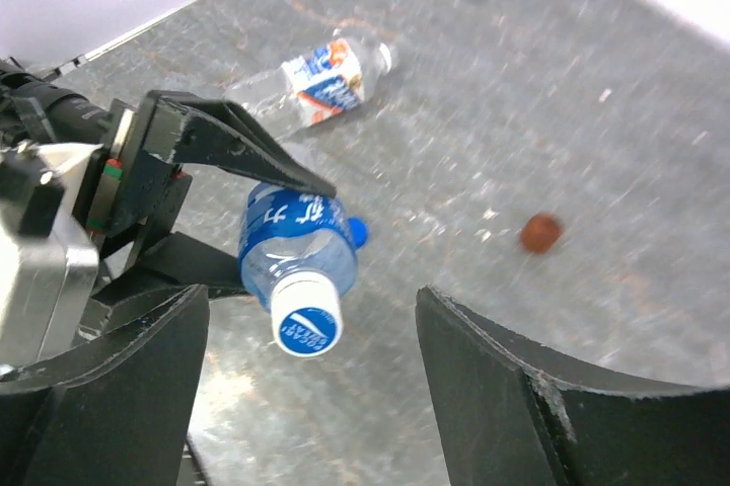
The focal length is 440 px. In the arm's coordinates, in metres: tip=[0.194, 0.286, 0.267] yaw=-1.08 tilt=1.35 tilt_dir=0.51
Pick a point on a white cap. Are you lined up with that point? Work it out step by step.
White cap: at (304, 296)
Spot straight below the gripper: (321, 323)
Error right in the picture ≈ -0.007 m
Error up in the picture ≈ 0.012 m
Picture right, in the arm's axes = (cos(yaw), sin(yaw)) = (cos(-1.08), sin(-1.08)) = (0.471, -0.882)
Picture up, in the arm's axes = (-sin(yaw), cos(yaw)) = (0.882, 0.471)
Move = error right · picture right + error up · picture up = -0.007 · (0.471, -0.882) + 0.012 · (0.882, 0.471) = (0.007, 0.012) m
New position = tip + move = (0.194, 0.286) + (0.007, 0.012) = (0.201, 0.298) m
Length of the move = √(0.007² + 0.012²) = 0.014 m
Lined up (within 0.02 m)? 0.014 < 0.02, so yes
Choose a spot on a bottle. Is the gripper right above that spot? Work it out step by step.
Bottle: at (295, 248)
Spot straight below the gripper: (321, 323)
Error right in the picture ≈ -0.014 m
Error up in the picture ≈ 0.042 m
Picture right, in the arm's axes = (cos(yaw), sin(yaw)) = (cos(-1.08), sin(-1.08)) = (0.471, -0.882)
Picture up, in the arm's axes = (-sin(yaw), cos(yaw)) = (0.882, 0.471)
Move = error right · picture right + error up · picture up = -0.014 · (0.471, -0.882) + 0.042 · (0.882, 0.471) = (0.030, 0.032) m
New position = tip + move = (0.194, 0.286) + (0.030, 0.032) = (0.224, 0.318) m
Length of the move = √(0.030² + 0.032²) = 0.044 m
Lined up (within 0.02 m)? 0.044 ≥ 0.02, so no
